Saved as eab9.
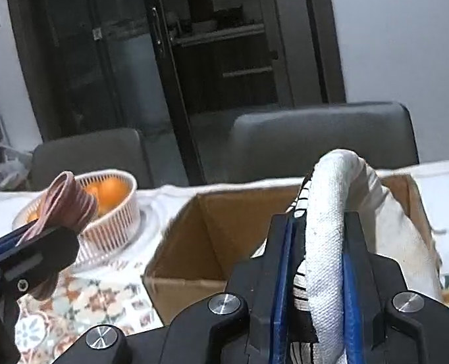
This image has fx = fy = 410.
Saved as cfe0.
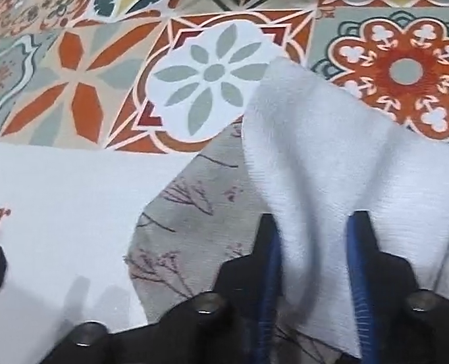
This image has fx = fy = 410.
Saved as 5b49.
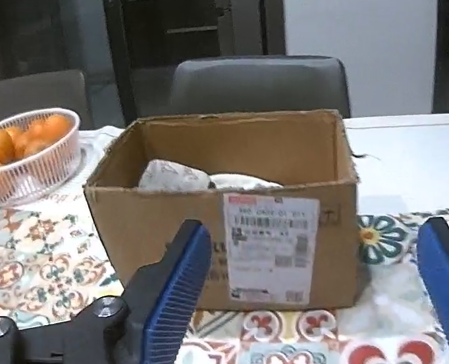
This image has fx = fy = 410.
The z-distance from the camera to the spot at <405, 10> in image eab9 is 1.215 m.
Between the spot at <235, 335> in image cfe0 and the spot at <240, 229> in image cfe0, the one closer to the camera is the spot at <235, 335> in image cfe0.
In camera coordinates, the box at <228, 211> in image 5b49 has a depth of 0.319 m.
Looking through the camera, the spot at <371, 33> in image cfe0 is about 0.176 m away.
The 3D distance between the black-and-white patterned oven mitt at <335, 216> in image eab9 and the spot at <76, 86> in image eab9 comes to 2.062 m.
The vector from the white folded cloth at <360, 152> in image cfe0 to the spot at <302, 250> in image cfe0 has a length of 0.037 m.
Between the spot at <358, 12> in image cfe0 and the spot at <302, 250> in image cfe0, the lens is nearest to the spot at <302, 250> in image cfe0.
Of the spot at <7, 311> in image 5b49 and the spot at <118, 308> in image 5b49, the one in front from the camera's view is the spot at <118, 308> in image 5b49.
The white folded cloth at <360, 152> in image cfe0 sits 0.123 m from the camera.
